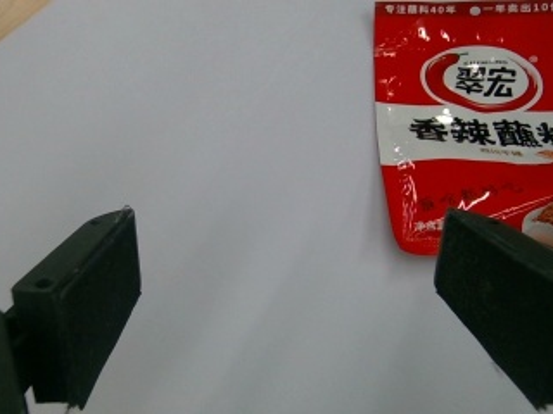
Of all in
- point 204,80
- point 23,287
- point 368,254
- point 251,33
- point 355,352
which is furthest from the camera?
point 251,33

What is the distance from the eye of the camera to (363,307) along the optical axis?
21.9 cm

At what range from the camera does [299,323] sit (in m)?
0.214

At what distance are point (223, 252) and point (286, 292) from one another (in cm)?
4.5

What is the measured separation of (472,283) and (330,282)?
13.9cm

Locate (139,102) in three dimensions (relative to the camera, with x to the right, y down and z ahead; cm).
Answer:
(-10.7, -8.1, 28.3)

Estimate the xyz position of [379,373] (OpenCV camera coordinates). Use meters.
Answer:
(0.054, 0.089, 0.204)

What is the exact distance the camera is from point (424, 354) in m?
0.209

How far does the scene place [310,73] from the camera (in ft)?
0.979

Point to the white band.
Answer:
[491, 130]

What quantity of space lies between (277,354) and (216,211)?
0.313 ft

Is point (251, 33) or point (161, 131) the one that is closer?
point (161, 131)

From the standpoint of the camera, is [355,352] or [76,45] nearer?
[355,352]

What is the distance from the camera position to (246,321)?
0.700 ft

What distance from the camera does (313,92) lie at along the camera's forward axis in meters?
0.289

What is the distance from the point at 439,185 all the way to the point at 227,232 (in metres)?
0.133

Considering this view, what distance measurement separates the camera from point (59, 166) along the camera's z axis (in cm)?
25.7

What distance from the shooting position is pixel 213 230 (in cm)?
23.8
